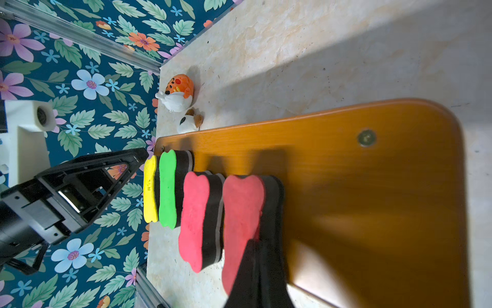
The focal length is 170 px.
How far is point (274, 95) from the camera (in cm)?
29.9
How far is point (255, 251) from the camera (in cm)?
8.3
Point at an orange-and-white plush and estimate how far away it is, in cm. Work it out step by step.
Location: (176, 97)
Edges: (166, 106), (192, 81)
Size in the image = sqrt((192 - 166)^2 + (106 - 81)^2) = 36 px
Real size: about 9.3 cm
Distance = focal length * real size / size in the image = 170 * 9.3 / 36 = 43.9 cm
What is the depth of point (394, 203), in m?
0.072
